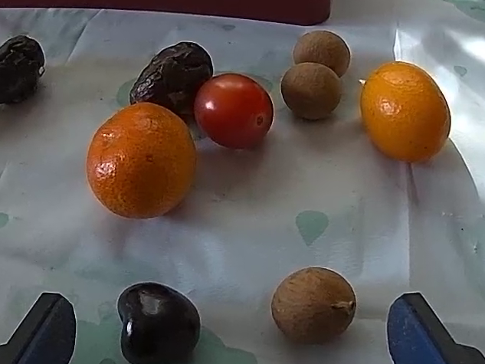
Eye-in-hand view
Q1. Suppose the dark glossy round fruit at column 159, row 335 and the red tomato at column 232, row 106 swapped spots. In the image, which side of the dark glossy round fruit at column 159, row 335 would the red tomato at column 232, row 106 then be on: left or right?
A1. left

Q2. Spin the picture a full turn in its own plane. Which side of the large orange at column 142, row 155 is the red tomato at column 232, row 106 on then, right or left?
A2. right

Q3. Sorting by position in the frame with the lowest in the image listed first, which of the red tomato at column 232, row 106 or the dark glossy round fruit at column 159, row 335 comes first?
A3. the dark glossy round fruit

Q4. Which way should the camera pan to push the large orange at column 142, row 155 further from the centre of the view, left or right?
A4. right

